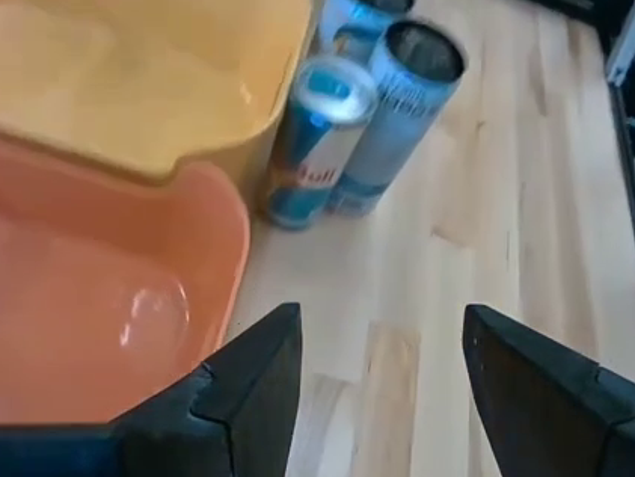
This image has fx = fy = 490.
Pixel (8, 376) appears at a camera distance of 0.290 metres.
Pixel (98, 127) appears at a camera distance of 0.379 metres.
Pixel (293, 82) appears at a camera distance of 0.283 metres.
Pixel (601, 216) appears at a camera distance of 0.491 metres.
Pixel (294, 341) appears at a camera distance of 0.091 metres.
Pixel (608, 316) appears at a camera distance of 0.433 metres.
